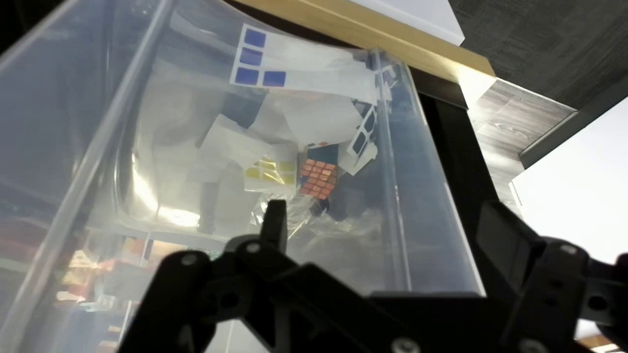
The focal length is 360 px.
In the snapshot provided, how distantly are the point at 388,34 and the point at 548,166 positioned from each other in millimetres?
1672

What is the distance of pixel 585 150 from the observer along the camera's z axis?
1.52m

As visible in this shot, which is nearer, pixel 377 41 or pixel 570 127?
pixel 377 41

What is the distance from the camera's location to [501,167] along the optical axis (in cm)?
182.2

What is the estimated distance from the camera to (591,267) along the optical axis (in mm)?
114

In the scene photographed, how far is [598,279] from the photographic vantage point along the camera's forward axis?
0.365 feet

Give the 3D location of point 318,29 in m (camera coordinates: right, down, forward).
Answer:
(0.002, -0.134, 0.325)

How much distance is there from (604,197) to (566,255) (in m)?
1.70

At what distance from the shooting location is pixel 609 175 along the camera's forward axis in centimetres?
142.8

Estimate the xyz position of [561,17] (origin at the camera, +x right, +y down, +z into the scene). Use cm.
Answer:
(83.3, -54.7, 122.4)

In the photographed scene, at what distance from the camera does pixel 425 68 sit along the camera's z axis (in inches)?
13.88

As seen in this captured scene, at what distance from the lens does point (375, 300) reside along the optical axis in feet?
0.32

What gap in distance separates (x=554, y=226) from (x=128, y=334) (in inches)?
73.94

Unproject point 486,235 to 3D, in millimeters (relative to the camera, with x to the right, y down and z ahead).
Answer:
(73, 25, 155)

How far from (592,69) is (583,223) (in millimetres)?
614

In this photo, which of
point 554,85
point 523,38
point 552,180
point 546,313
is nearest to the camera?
point 546,313

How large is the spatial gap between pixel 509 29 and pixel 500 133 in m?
0.55

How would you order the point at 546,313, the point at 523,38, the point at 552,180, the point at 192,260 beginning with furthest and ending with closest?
the point at 552,180 > the point at 523,38 > the point at 192,260 > the point at 546,313

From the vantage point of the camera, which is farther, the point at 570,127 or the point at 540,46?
the point at 570,127

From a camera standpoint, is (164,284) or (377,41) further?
(377,41)

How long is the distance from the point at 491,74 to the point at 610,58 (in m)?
1.40

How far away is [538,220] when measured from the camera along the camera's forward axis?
1.67 m

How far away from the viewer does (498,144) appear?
5.677 feet
